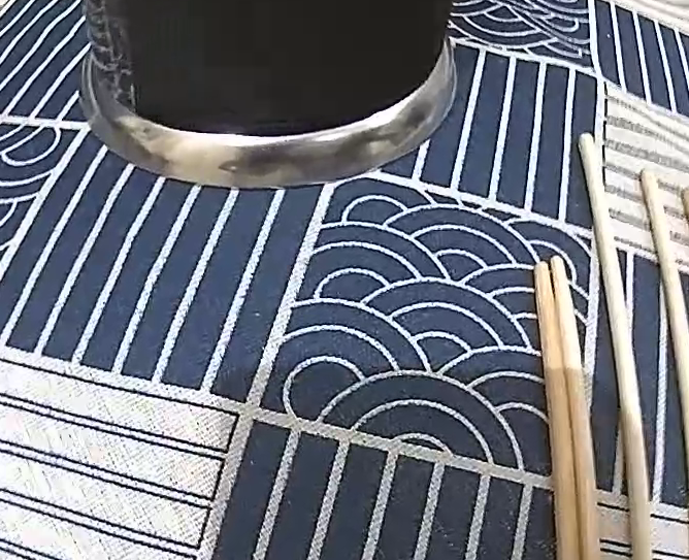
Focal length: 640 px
1. Is pixel (476, 172) nearer the camera than pixel (654, 525) is? Answer yes or no.
No
2. Estimate, in the real 3D scene, the distance from pixel (140, 259) to pixel (324, 97). [mm] No need to be exact. Digits only.
61
3. How far is pixel (631, 417) from pixel (476, 172), in mm? No need to be exact. Digits only.
80
4. How far is pixel (548, 80) from pixel (494, 467), in mm? No need to be exact. Digits only.
140
5. Which has the lower depth value, pixel (548, 80) or pixel (140, 259)?
pixel (140, 259)
6. Pixel (494, 467) — depth, in mm? No need to be exact. Digits only.
131
